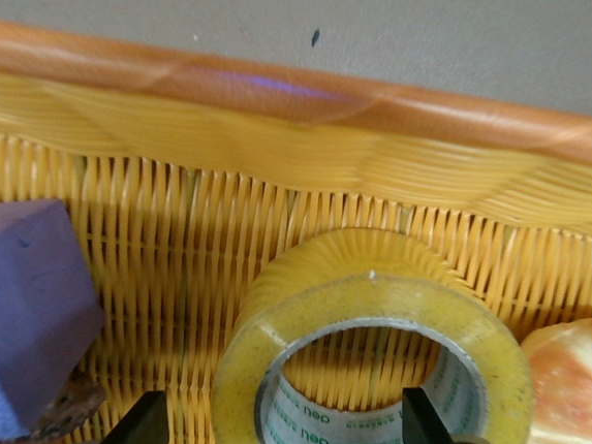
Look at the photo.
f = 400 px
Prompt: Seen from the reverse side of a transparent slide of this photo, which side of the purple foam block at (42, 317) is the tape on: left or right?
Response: Left

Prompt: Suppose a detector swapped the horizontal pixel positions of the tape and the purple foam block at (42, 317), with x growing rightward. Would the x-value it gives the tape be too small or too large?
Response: Too small

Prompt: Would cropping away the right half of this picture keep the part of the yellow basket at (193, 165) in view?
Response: Yes

